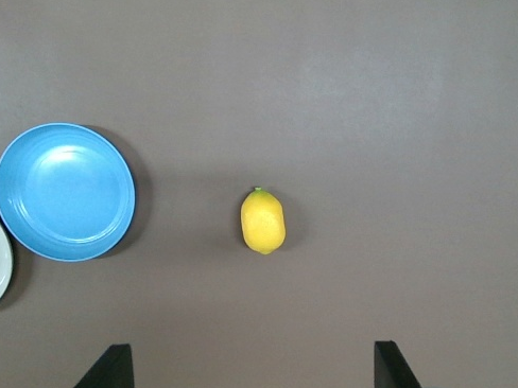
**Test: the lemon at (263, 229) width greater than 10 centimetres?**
No

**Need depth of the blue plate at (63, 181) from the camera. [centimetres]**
59.1 centimetres

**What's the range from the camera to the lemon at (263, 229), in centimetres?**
54.5 centimetres

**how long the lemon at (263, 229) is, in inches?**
3.7 inches

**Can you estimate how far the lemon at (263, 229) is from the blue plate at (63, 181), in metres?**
0.303 metres

